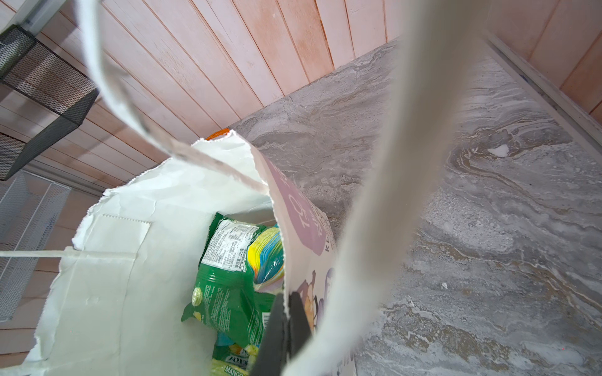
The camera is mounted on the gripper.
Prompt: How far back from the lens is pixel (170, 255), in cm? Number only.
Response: 23.8

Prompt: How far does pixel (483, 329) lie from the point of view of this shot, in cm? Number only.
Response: 23.7

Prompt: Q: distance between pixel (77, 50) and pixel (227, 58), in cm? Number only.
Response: 29.8

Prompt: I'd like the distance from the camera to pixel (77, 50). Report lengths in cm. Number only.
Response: 43.1

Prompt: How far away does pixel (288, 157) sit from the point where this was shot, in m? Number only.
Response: 0.474

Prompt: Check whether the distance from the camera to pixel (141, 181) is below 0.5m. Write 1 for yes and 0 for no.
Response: 1

